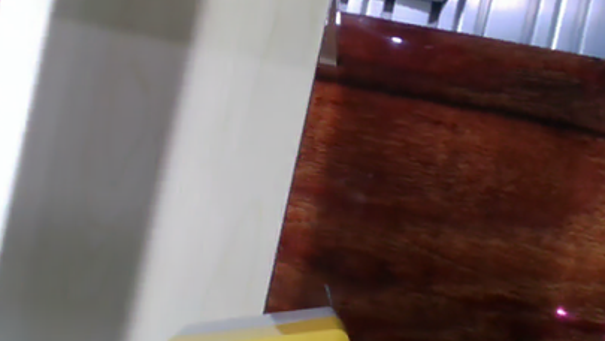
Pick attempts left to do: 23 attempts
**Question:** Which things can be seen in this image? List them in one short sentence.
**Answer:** There is a pale panel, a shiny dark wooden surface, a yellow and grey object and a ridged silvery surface.

**Question:** Estimate the distance from the camera to the point at (85, 171). In inches, please.
**Answer:** 13.2

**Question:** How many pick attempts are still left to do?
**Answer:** There are 23 pick attempts left to do.

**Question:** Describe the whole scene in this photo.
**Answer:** A pale, light-wood-look panel with a broad shadow across it fills the left side, next to a glossy reddish-brown wooden surface on the right. A yellow and grey object pokes in at the bottom edge, and a ridged, silvery surface shows at the top right.

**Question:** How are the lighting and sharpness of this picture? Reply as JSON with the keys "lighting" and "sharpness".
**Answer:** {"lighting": "uneven, with a bright left edge, a shadow on the pale panel and glints on the dark wood", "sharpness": "somewhat soft"}

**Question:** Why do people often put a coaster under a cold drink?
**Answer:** A coaster keeps moisture from the glass from marking the surface beneath it.

